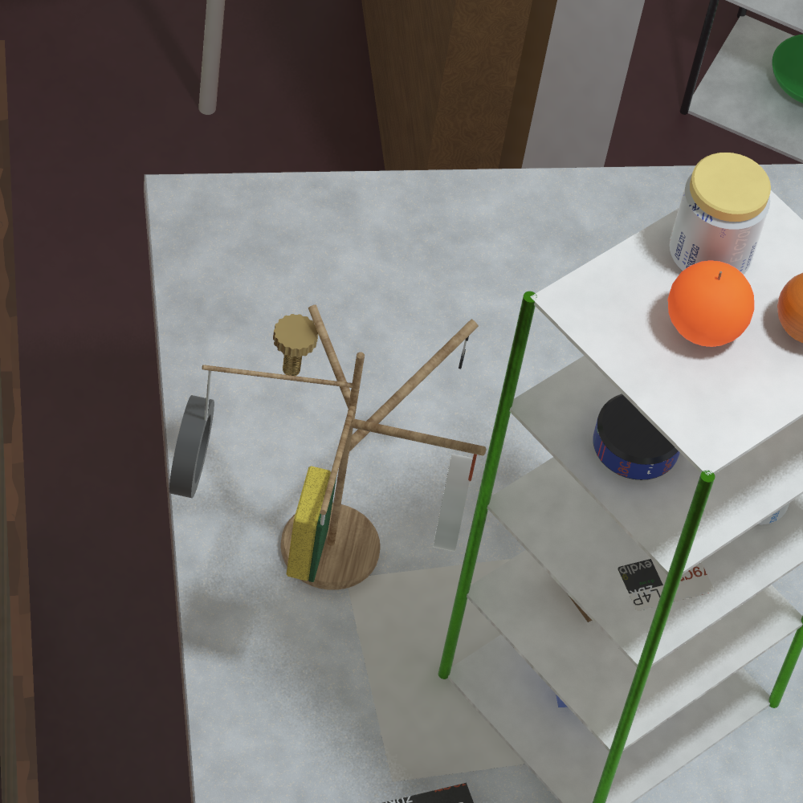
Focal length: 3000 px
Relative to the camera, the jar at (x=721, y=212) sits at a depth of 2.7 m.
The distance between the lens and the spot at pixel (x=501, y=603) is 3.2 m.
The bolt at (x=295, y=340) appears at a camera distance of 3.2 m.
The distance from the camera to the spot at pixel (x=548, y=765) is 3.3 m.
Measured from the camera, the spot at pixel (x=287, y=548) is 3.4 m away.
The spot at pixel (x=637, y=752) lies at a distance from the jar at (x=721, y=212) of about 0.8 m.
